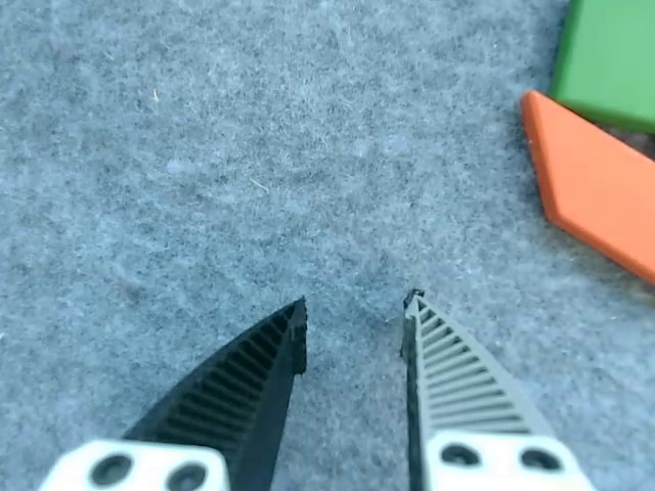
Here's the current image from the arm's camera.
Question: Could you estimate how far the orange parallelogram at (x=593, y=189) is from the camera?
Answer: 11.7 centimeters

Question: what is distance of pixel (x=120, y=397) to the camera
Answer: 13.4 centimeters

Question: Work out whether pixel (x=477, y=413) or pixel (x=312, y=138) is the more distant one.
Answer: pixel (x=312, y=138)

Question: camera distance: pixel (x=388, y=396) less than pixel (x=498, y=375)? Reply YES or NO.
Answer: NO

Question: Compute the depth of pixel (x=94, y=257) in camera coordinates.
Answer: 13.6 centimeters

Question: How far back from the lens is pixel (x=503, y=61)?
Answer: 13.0 centimeters

